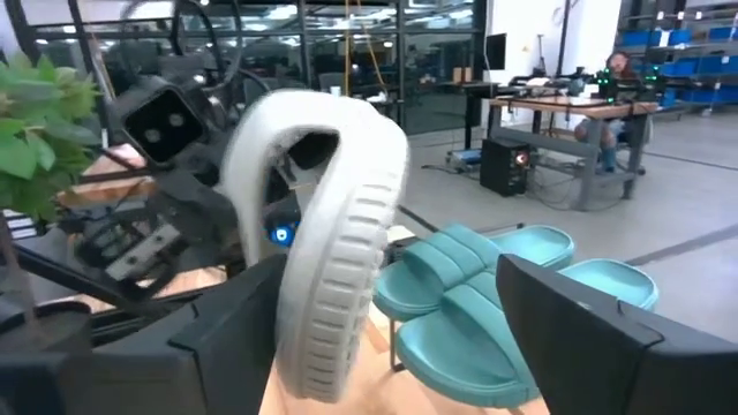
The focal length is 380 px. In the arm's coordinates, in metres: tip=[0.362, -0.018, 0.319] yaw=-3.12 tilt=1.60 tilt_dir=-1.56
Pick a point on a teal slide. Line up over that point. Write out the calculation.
Teal slide: at (446, 257)
Where the gripper would land: (404, 268)
Gap right in the picture ≈ 0.063 m
Gap up in the picture ≈ 0.249 m
Picture right, in the arm's axes = (cos(yaw), sin(yaw)) = (cos(-3.12), sin(-3.12)) = (-1.000, -0.022)
Picture up, in the arm's axes = (-sin(yaw), cos(yaw)) = (0.022, -1.000)
Move = gap right * picture right + gap up * picture up = 0.063 * (-1.000, -0.022) + 0.249 * (0.022, -1.000) = (-0.058, -0.250) m
Goal = tip + move = (0.362, -0.018) + (-0.058, -0.250) = (0.304, -0.268) m
Distance to move = sqrt((-0.058)^2 + (-0.250)^2) = 0.257 m
Lined up to begin with (within 0.02 m)? 0.257 >= 0.02, so no
